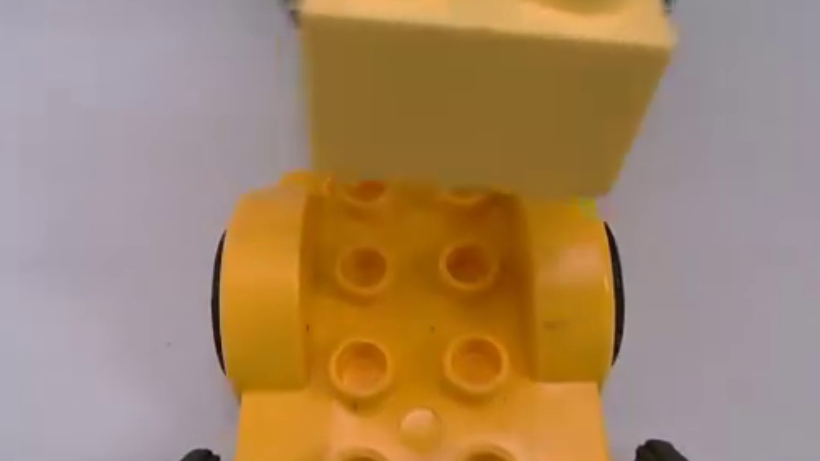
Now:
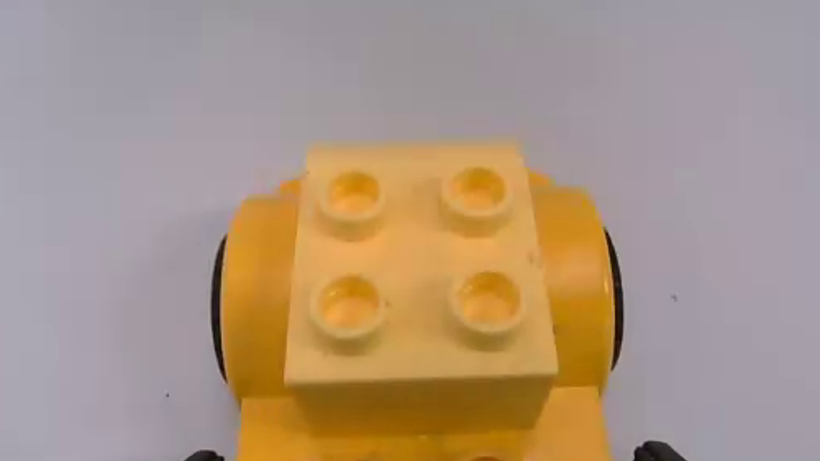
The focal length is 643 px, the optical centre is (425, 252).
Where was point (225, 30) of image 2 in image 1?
[268, 17]
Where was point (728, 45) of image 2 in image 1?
[762, 63]
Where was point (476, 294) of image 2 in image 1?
moved
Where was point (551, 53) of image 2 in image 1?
hidden
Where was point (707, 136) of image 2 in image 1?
[733, 150]
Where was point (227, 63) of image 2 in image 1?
[266, 48]
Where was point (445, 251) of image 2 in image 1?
moved
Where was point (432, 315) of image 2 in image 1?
moved
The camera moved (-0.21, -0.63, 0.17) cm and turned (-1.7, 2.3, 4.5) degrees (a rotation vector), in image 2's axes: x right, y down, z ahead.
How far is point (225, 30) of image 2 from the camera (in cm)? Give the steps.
Match in image 1: (268, 17)
Lens distortion: small
Corrected for the turn = (268, 17) rotated by (1.7, -2.3, -4.5) degrees = (219, 7)
Disparity in y = 7 − 30 = -23 px
Pixels from centre = 7 − 252 = -245 px
Depth = (focal length × move down − pixels from centre × move ahead) ÷ disparity = (643 × (-0.63) − (-245) × 0.17) ÷ (-23) = (-405.09 − (-41.65)) ÷ (-23) = -363.44 ÷ (-23) = 15.8 cm
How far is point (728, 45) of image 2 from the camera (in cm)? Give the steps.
Match in image 1: (762, 63)
Lens distortion: small
Corrected for the turn = (762, 63) rotated by (1.7, -2.3, -4.5) degrees = (717, 21)
Disparity in y = 21 − 45 = -24 px
Pixels from centre = 21 − 252 = -231 px
Depth = (focal length × move down − pixels from centre × move ahead) ÷ disparity = (643 × (-0.63) − (-231) × 0.17) ÷ (-24) = (-405.09 − (-39.27)) ÷ (-24) = -365.82 ÷ (-24) = 15.2 cm
